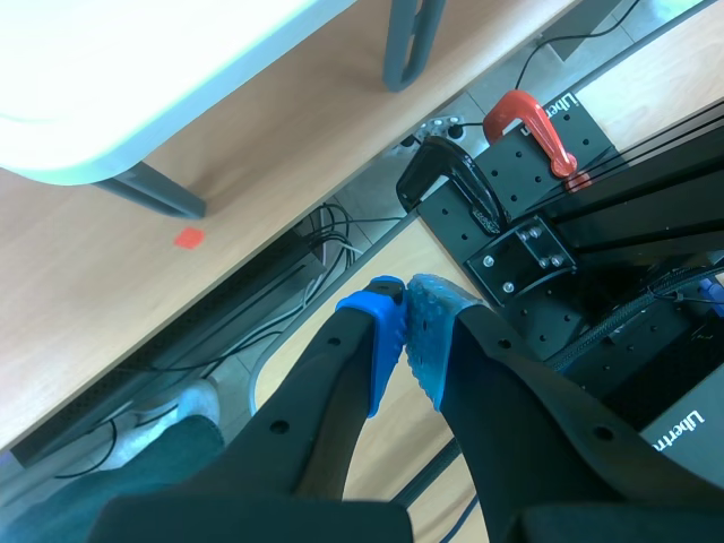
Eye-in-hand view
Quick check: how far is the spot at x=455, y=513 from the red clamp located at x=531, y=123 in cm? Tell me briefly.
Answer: Straight line: 37.1 centimeters.
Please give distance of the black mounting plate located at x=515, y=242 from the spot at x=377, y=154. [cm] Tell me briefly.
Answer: Just about 15.6 centimeters.
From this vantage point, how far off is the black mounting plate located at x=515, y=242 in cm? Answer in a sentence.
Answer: The depth is 39.9 centimeters.
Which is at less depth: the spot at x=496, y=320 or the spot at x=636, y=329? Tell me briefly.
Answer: The spot at x=496, y=320.
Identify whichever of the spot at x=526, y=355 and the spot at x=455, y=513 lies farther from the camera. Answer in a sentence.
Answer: The spot at x=455, y=513 is farther.
